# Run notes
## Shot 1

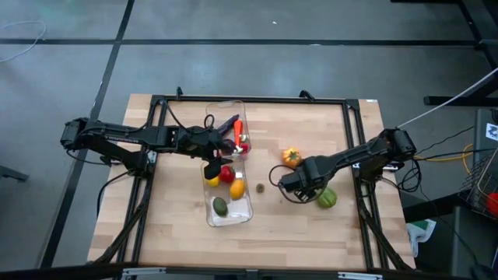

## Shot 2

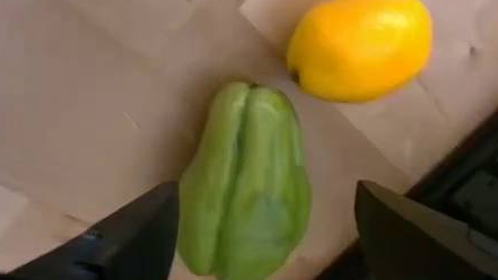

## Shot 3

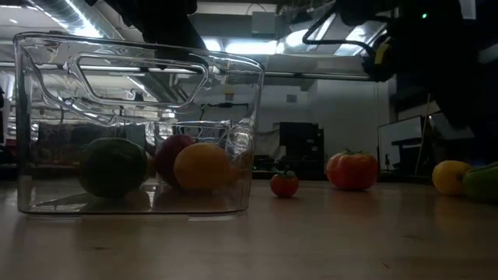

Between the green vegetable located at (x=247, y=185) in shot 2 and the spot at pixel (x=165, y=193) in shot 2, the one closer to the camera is the spot at pixel (x=165, y=193) in shot 2.
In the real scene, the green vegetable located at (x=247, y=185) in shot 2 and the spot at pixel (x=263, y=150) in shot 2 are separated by 17 mm, point to point.
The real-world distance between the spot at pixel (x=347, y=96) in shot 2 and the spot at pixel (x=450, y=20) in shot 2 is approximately 90 mm.
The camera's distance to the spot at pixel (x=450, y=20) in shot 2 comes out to 213 mm.
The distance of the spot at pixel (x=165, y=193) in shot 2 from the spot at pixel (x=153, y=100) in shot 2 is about 101 mm.
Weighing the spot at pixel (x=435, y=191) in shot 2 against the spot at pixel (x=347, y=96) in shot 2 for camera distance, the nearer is the spot at pixel (x=347, y=96) in shot 2.
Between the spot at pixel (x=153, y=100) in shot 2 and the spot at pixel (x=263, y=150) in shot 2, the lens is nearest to the spot at pixel (x=263, y=150) in shot 2.
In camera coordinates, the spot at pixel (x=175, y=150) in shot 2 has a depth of 202 mm.
